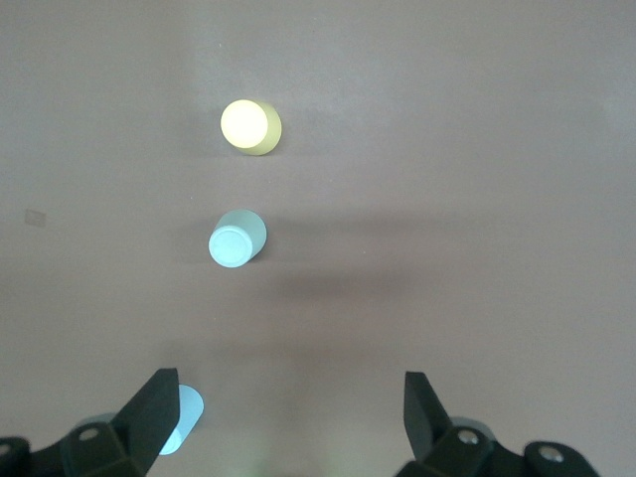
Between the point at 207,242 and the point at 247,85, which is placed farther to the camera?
the point at 207,242

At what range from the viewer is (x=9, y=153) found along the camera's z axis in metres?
0.55

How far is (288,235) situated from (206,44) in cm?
28.5

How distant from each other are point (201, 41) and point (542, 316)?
2.136 feet

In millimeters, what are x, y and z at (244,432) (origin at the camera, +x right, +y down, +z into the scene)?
(-129, 330, 653)

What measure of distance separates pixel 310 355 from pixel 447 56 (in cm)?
48.6

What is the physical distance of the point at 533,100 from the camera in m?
0.53

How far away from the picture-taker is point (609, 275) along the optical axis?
593 mm

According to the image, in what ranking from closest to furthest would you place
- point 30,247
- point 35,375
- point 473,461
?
point 473,461
point 30,247
point 35,375

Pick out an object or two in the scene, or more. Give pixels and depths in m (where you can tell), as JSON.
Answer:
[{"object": "blue cup", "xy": [181, 422]}, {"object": "yellow cup", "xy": [249, 125], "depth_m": 0.459}]

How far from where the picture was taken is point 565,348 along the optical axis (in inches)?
24.42

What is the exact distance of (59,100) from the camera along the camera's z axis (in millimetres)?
529

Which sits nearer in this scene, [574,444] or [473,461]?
[473,461]

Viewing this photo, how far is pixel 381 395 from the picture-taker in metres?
0.64

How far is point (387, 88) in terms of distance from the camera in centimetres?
53.0

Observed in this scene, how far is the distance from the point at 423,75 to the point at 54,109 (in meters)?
0.52

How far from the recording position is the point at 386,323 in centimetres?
60.9

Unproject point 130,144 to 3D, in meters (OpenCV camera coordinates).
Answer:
(-0.270, -0.136, 0.544)
